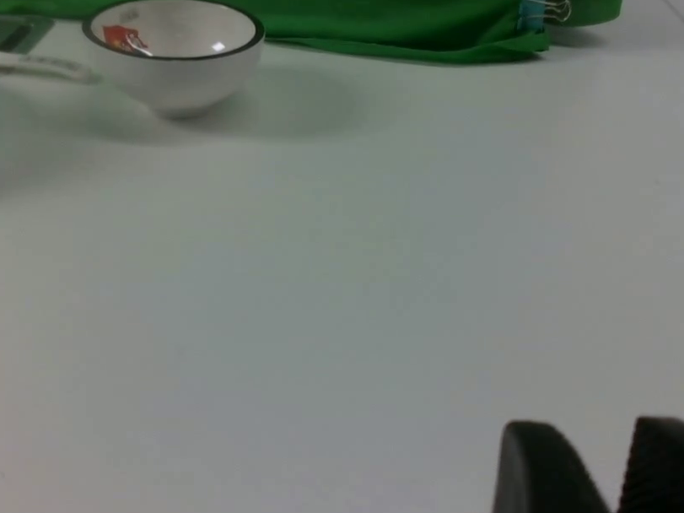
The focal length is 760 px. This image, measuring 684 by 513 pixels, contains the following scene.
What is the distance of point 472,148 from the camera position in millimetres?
501

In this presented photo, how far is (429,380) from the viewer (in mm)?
323

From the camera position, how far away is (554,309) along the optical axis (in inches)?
14.56

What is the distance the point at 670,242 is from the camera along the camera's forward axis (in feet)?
1.398

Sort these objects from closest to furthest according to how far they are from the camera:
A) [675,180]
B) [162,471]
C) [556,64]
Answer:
[162,471] < [675,180] < [556,64]

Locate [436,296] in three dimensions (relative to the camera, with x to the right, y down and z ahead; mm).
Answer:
(46, 19, 370)

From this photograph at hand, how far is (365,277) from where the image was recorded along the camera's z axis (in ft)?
1.240

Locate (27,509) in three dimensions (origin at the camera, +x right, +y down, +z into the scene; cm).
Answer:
(-10.6, 8.5, 25.4)

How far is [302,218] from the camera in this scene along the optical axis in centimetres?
41.7

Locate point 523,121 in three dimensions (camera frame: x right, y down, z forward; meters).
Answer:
(0.126, -0.094, 0.542)

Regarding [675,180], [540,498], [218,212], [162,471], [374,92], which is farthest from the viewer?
[374,92]

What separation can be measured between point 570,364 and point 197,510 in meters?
0.173

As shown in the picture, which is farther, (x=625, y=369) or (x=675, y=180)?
(x=675, y=180)

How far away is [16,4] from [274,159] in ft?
0.992

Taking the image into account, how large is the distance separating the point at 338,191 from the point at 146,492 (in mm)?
227

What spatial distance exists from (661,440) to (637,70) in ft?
1.956

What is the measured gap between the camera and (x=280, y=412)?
0.301 meters

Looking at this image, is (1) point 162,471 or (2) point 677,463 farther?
(1) point 162,471

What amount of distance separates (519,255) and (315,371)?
14.3 cm

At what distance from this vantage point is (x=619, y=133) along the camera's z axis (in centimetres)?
53.5

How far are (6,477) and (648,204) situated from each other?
37.3cm

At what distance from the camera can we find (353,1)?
615 mm

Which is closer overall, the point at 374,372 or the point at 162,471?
the point at 162,471
